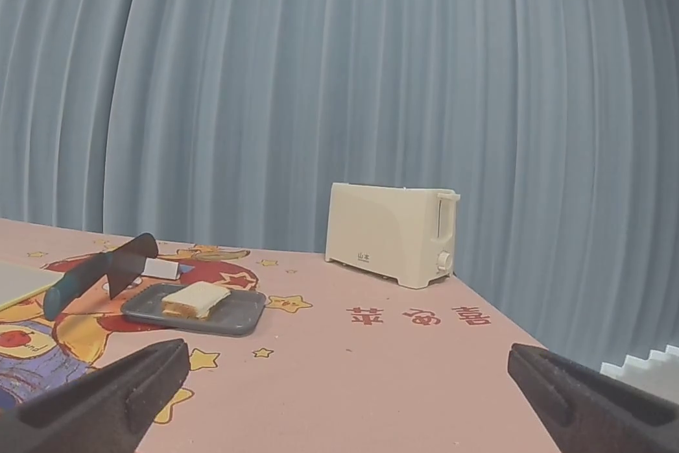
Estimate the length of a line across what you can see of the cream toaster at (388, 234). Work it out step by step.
Physical size ≈ 23.8 cm
Edge pixels: (327, 229), (454, 241)
Size in pixels = √((454 − 327)² + (241 − 229)²) = 128 px
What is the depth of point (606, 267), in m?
1.298
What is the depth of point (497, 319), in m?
0.403
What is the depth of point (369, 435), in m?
0.199
